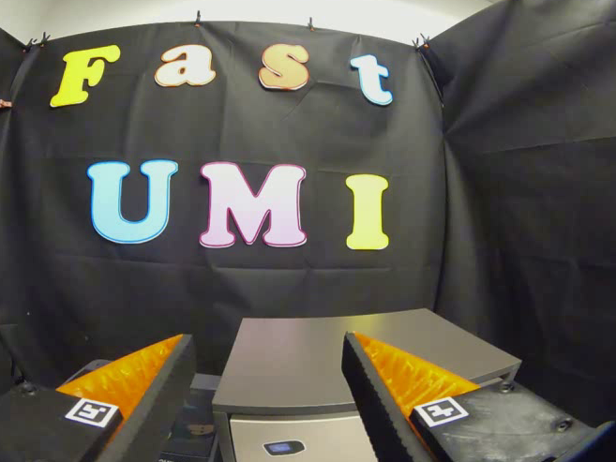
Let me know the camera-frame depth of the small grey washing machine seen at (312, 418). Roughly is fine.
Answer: About 27 cm.
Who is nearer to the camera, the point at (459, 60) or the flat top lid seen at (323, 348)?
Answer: Closer: the flat top lid seen at (323, 348)
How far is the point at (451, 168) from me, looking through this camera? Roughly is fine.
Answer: 98 cm, roughly.
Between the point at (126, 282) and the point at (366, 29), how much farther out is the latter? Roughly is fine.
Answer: By about 22 cm.
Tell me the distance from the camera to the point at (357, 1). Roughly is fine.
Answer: Close to 104 cm.
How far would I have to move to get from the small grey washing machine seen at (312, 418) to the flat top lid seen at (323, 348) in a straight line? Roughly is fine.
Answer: They're about 15 cm apart.
